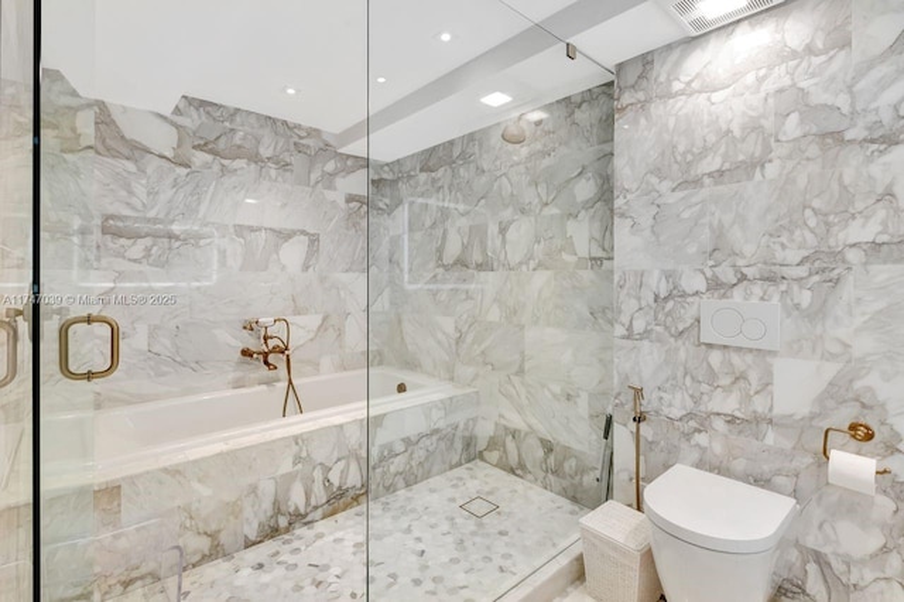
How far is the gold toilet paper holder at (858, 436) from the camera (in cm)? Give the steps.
Edges: (821, 451), (891, 471)
Physical span ≈ 24.9 cm
Apparent span = sqrt((891 - 821)^2 + (471 - 451)^2) = 73 px
Focal length ≈ 440 px
Depth = focal length * physical span / apparent span = 440 * 24.9 / 73 = 150.1 cm
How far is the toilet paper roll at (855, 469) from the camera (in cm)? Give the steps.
Edges: (827, 466), (875, 478)
Physical span ≈ 16.6 cm
Apparent span = sqrt((875 - 827)^2 + (478 - 466)^2) = 49 px
Depth = focal length * physical span / apparent span = 440 * 16.6 / 49 = 149.1 cm
